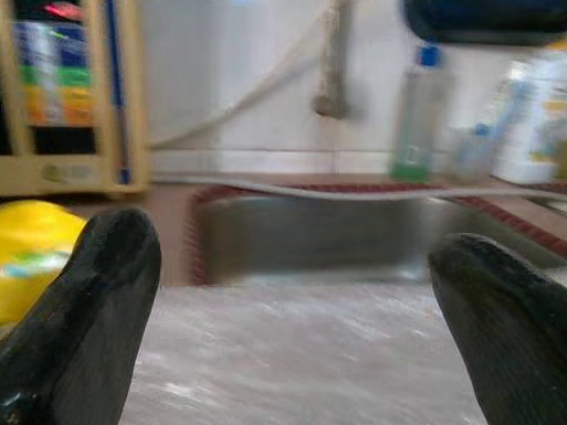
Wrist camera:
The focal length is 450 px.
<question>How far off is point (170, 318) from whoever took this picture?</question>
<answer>26.1 cm</answer>
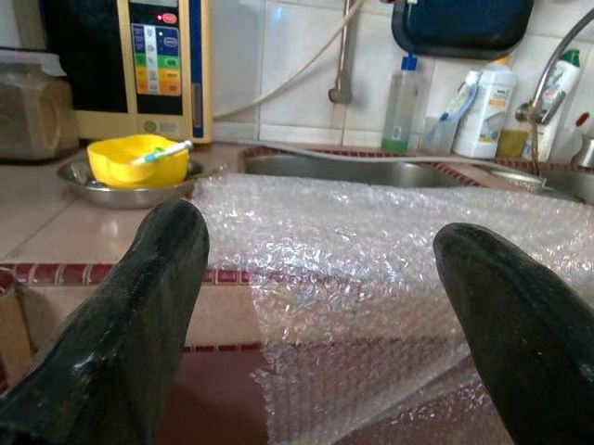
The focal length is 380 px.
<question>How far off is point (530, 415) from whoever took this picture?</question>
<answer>6.6 cm</answer>
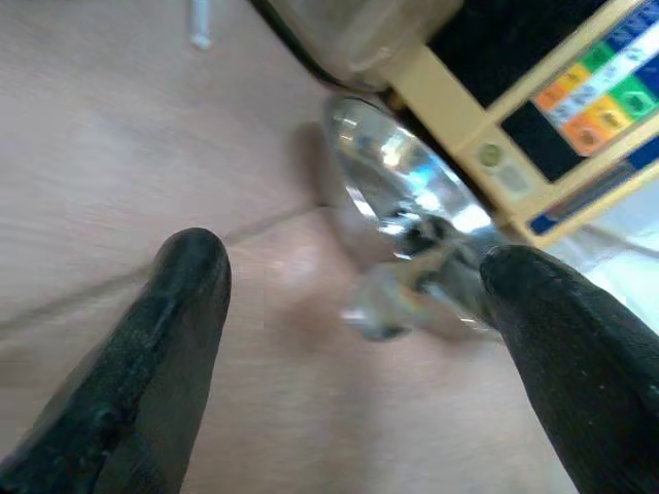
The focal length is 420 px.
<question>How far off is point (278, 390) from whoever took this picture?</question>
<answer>12.1 cm</answer>
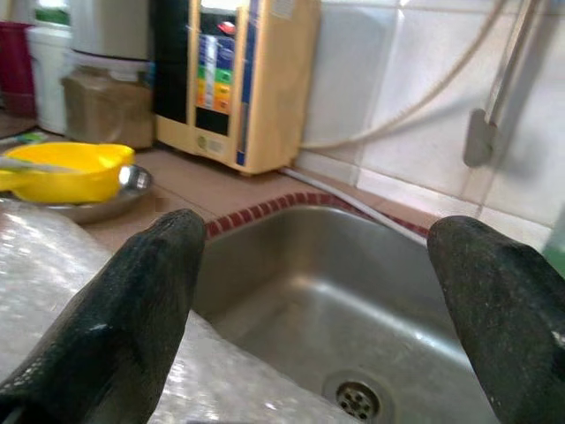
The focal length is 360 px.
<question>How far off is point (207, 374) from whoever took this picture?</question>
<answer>17.3 cm</answer>
